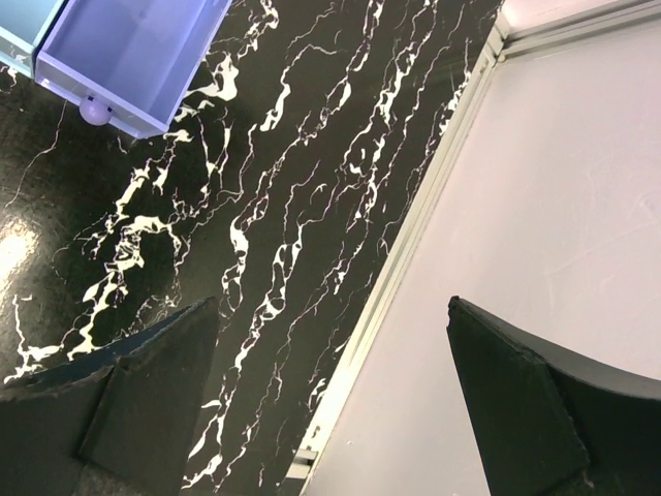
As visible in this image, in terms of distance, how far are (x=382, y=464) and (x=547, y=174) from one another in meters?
0.397

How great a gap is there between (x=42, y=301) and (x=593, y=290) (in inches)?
18.86

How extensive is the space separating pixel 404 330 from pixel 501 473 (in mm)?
440

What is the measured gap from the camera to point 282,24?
14.70 inches

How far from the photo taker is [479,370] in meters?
0.115

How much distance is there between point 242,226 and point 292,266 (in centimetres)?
6.9

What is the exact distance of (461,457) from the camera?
0.414 meters

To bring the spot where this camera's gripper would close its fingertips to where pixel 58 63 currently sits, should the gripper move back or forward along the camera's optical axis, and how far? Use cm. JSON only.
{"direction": "forward", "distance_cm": 7.1}

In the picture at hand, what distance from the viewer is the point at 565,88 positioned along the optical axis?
515mm

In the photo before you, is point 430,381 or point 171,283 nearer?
point 171,283

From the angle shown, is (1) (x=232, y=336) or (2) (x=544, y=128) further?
(2) (x=544, y=128)

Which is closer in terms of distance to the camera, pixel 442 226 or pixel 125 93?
pixel 125 93

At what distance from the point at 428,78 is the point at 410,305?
0.289 metres

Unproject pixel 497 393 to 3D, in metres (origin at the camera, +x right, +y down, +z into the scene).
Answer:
(0.042, 0.036, 0.103)

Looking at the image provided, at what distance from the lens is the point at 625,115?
44.4 cm

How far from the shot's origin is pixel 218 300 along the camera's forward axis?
1.232 feet

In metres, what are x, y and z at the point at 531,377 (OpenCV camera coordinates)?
(0.042, 0.026, 0.085)

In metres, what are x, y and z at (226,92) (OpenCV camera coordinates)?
(-0.095, -0.140, 0.353)

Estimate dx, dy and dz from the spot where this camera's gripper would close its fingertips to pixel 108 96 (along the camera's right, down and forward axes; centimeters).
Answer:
(-13.2, -11.2, 8.8)

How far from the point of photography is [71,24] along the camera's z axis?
27.9 centimetres

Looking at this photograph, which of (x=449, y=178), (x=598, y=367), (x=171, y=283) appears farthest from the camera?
(x=449, y=178)

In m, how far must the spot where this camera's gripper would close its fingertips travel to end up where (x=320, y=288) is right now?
0.293

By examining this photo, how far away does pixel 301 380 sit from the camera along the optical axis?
44.3cm

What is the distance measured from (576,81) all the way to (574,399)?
568mm

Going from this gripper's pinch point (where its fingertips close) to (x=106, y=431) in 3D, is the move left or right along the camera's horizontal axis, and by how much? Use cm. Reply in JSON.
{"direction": "left", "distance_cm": 4.2}

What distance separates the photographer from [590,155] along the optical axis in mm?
454

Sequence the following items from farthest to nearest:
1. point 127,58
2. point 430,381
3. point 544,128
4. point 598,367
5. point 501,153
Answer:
point 501,153 → point 544,128 → point 430,381 → point 127,58 → point 598,367
